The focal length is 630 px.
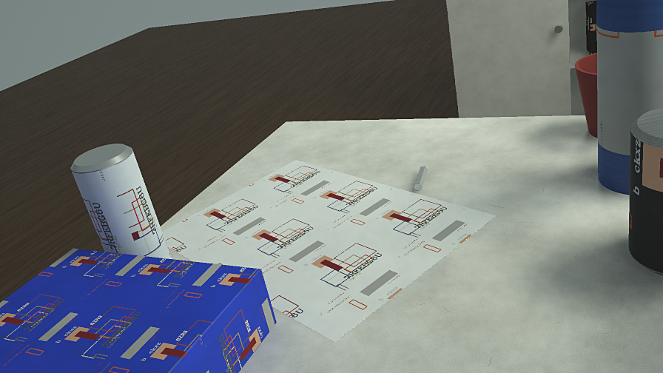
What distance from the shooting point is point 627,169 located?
1.844ft

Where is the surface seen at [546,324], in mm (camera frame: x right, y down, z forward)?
(151, 97, 441)

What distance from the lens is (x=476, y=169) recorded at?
0.68m

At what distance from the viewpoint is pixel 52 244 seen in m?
2.32

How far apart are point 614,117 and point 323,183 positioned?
312 mm

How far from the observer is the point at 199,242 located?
2.127 feet

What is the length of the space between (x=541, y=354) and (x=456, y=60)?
75.57 inches

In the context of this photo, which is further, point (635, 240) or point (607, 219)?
point (607, 219)

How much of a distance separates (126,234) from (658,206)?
422mm

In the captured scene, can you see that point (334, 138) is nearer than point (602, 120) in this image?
No

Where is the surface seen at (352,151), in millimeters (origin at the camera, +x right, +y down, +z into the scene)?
(26, -44, 786)

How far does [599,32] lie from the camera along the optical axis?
53.7 cm

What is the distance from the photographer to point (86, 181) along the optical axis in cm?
52.4

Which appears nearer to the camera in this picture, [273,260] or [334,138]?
[273,260]

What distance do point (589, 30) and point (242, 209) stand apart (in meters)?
1.82

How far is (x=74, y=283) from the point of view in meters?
0.51

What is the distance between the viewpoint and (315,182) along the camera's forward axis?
724 millimetres
